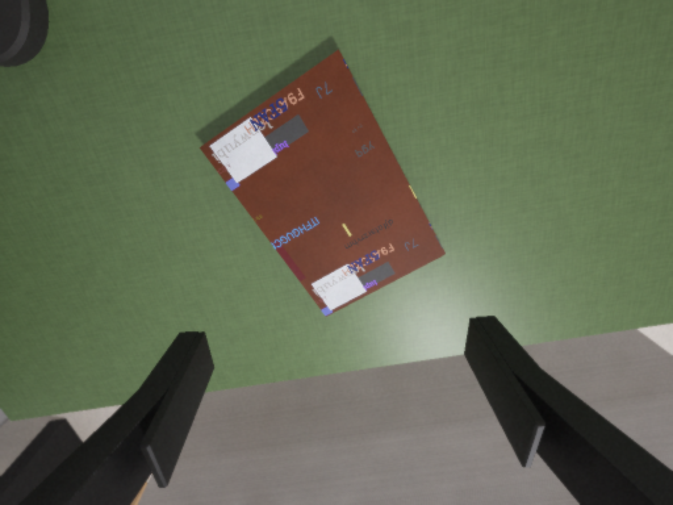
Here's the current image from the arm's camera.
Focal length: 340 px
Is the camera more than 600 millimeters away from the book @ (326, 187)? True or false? False
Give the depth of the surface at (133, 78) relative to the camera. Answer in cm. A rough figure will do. 27 centimeters
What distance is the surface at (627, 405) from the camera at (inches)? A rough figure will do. 24 inches
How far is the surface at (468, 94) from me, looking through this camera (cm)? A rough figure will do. 27 centimeters
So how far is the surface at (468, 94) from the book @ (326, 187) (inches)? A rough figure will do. 5 inches
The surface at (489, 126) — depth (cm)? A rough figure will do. 28 centimeters
